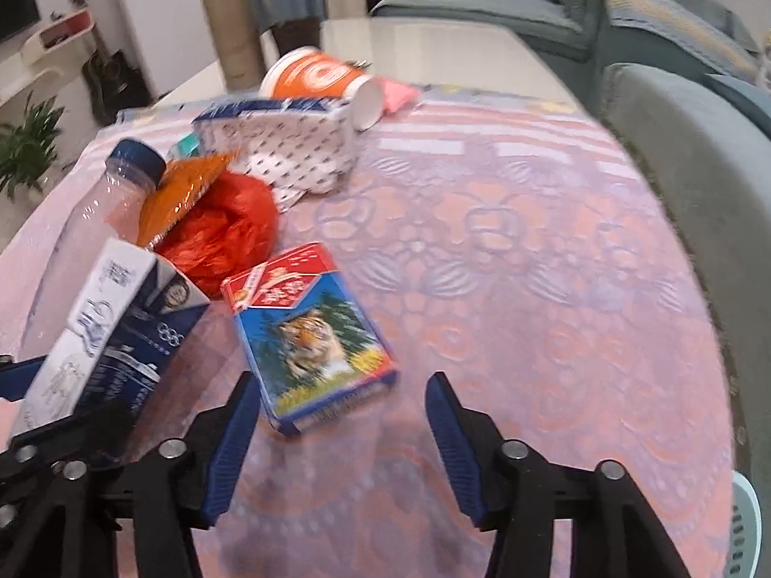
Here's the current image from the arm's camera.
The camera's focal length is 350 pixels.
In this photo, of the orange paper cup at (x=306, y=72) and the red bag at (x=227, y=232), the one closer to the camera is the red bag.
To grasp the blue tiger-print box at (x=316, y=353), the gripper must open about 0.06 metres.
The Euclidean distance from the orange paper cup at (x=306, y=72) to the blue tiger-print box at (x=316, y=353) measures 0.28 metres.
